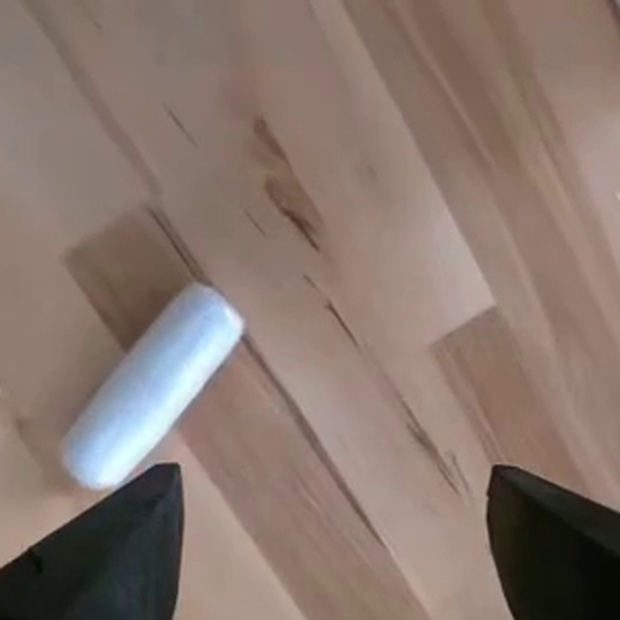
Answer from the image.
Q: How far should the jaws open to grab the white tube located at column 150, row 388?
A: approximately 2.7 cm
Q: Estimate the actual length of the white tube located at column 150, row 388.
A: approximately 8.1 cm
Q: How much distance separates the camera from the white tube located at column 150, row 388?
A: approximately 23.0 cm
